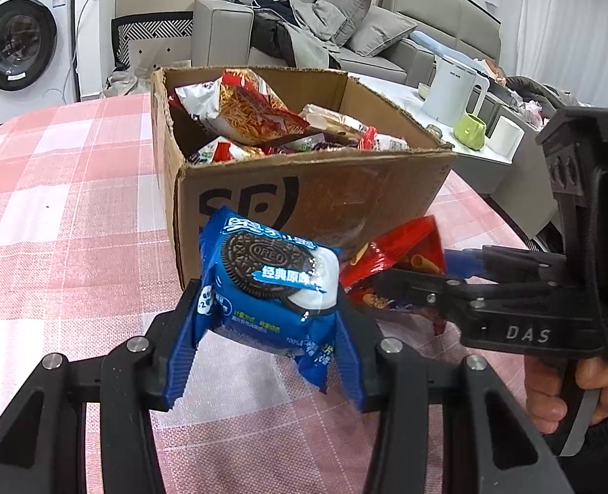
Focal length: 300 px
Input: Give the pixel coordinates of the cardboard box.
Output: [312, 192]
